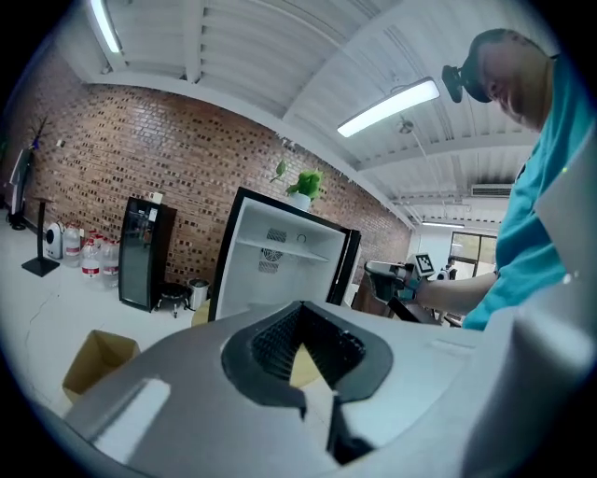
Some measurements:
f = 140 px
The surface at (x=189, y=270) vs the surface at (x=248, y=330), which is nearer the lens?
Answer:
It's the surface at (x=248, y=330).
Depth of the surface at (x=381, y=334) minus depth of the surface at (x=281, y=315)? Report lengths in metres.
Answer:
Approximately -0.025 m.
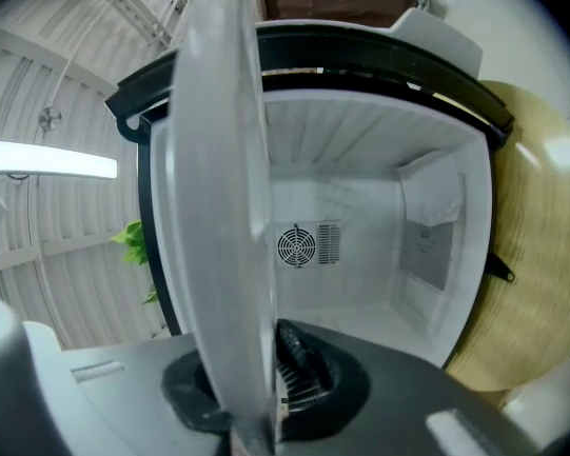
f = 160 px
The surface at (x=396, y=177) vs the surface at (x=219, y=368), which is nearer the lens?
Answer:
It's the surface at (x=219, y=368).
